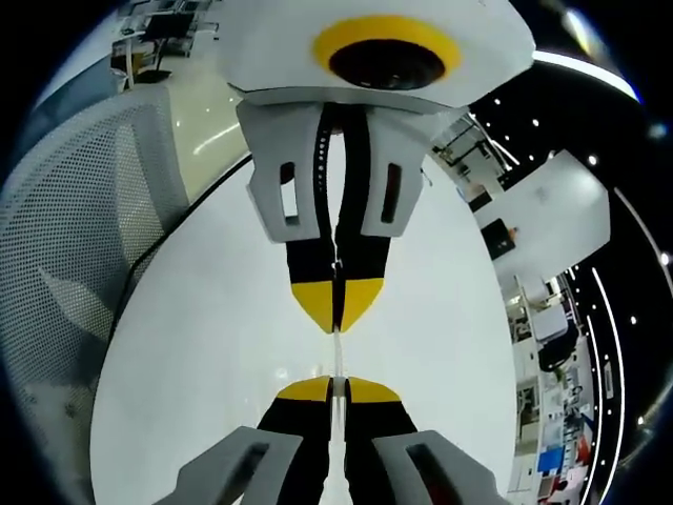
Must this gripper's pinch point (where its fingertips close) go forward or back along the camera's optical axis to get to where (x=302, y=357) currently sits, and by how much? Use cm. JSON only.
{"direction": "forward", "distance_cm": 10.7}

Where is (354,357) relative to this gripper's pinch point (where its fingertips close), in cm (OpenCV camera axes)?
(1.1, 6.0, 14.7)

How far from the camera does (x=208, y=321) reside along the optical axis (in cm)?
19.2

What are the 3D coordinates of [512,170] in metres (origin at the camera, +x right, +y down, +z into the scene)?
(2.380, -1.335, 2.095)

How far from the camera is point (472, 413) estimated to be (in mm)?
373

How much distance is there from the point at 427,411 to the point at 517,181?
10.095 feet

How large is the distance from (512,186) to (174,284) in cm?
323.9

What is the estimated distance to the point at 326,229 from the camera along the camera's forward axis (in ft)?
0.357

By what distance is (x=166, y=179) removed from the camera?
0.618 ft

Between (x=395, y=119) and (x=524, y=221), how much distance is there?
9.273 feet

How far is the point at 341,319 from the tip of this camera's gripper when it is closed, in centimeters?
2.7

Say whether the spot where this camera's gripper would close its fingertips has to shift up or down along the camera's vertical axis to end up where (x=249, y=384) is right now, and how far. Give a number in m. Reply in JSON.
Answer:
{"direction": "down", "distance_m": 0.060}

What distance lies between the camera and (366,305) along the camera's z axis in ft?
0.432

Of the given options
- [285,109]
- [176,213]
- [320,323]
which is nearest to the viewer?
[285,109]

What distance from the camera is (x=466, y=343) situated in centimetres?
47.4

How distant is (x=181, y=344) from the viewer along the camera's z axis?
164 millimetres

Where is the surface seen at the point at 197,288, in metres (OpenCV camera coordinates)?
(-0.146, 0.021, 0.197)

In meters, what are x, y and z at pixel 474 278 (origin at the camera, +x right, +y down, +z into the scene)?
(0.513, 0.035, 0.718)

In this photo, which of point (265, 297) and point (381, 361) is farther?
point (381, 361)

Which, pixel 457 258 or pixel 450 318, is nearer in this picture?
pixel 450 318

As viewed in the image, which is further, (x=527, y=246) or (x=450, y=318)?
(x=527, y=246)

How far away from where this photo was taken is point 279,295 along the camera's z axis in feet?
0.833

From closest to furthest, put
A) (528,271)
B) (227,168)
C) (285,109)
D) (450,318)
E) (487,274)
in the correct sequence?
1. (285,109)
2. (227,168)
3. (450,318)
4. (487,274)
5. (528,271)

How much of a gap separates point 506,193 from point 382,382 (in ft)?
9.887

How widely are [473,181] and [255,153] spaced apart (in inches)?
220.71

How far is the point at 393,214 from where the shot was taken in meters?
0.103

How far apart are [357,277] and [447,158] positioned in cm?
594.2
